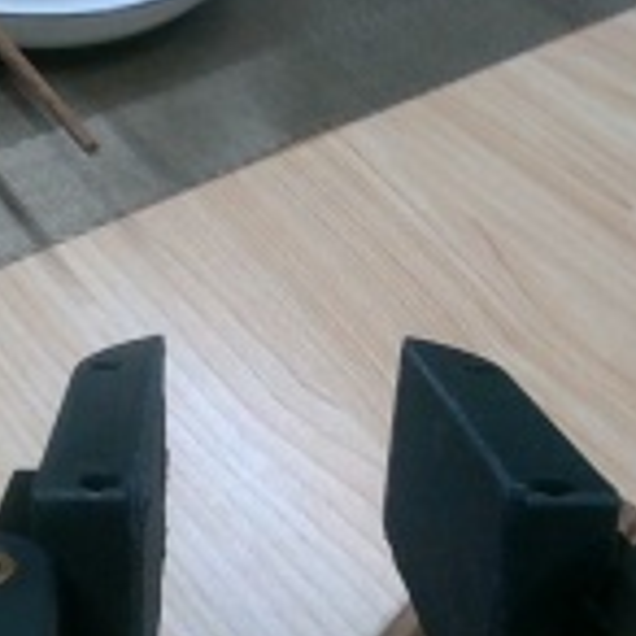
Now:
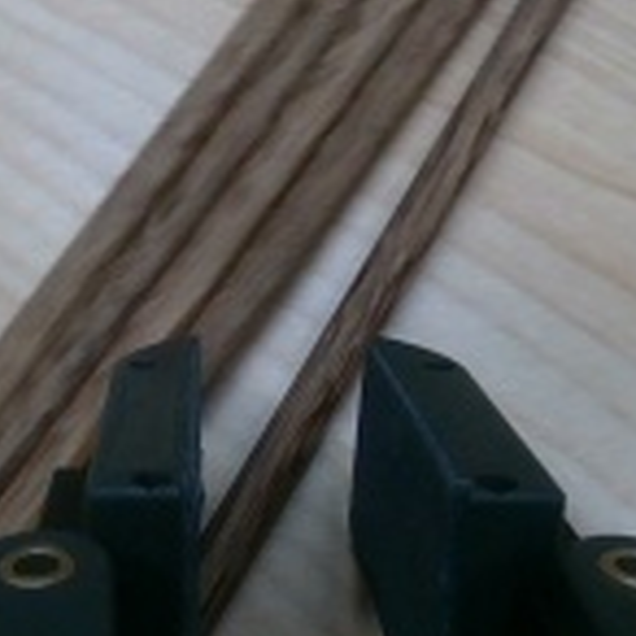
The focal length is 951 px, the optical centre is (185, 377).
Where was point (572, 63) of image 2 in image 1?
out of view
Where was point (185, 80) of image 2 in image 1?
[395, 598]
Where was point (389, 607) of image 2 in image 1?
on the gripper
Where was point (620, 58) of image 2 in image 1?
out of view
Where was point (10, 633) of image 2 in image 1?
on the gripper
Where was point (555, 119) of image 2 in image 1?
out of view
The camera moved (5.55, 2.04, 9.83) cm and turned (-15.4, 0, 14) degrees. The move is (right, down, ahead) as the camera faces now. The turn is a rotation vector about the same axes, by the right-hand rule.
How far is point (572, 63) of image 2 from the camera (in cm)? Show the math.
Match in image 1: out of view, so can't triangulate
Estimated depth ≈ 13.7 cm
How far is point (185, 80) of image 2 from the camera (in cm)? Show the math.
Match in image 1: (395, 598)
Lens distortion: small
Corrected for the turn = (395, 598) rotated by (15.4, 0, -14) degrees = (407, 285)
Parallax in x = 407 - 185 = 222 px
Pixels from centre = 407 - 185 = 222 px
Depth = (focal length × move right - pixels from centre × move ahead) / parallax = (951 × 5.55 - 222 × 9.83) / 222 = (5278.05 - 2182.26) / 222 = 3095.79 / 222 = 13.9 cm
